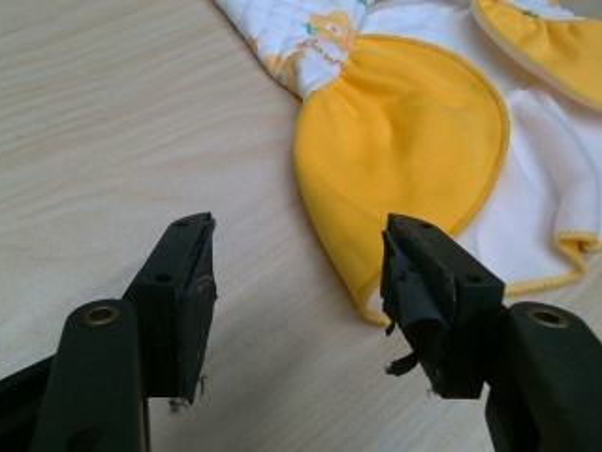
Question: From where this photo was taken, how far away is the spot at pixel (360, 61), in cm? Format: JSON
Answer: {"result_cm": 19.0}

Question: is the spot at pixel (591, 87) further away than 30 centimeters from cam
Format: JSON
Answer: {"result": false}

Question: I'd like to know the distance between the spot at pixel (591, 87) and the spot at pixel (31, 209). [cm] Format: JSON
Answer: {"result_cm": 25.1}

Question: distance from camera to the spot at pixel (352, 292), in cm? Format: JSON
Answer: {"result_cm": 13.5}

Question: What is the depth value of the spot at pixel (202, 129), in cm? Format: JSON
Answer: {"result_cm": 16.1}

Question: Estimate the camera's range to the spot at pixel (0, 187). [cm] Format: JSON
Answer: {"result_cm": 12.9}

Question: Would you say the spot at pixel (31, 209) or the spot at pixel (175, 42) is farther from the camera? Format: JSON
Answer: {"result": "spot at pixel (175, 42)"}

